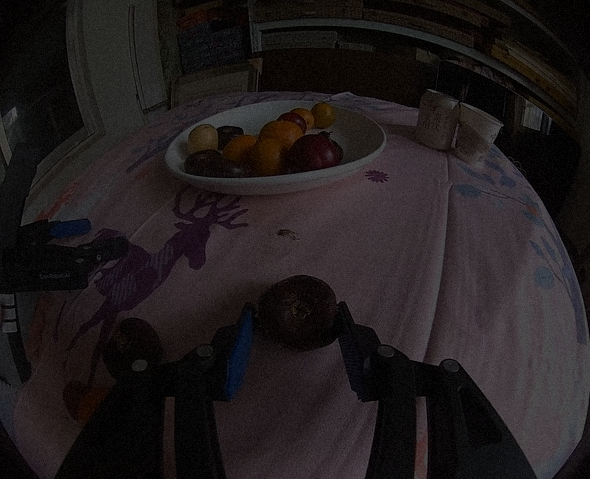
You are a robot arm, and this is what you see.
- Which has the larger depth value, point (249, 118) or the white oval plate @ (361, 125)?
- Point (249, 118).
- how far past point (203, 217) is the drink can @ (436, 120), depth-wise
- Just about 5.6 cm.
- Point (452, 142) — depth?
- About 28.0 cm from the camera.
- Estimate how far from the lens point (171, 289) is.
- Point (171, 289) sits about 14.1 cm away.
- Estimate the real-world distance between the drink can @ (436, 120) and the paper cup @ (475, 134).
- 6.3 cm or so.
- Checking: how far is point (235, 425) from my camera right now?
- Close to 8.8 cm.
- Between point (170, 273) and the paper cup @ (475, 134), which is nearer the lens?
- I'd say point (170, 273).
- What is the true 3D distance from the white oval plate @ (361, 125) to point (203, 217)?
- About 22.9 cm apart.
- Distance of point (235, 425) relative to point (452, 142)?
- roughly 44.1 cm
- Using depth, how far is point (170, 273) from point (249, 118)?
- They're about 27.6 cm apart.
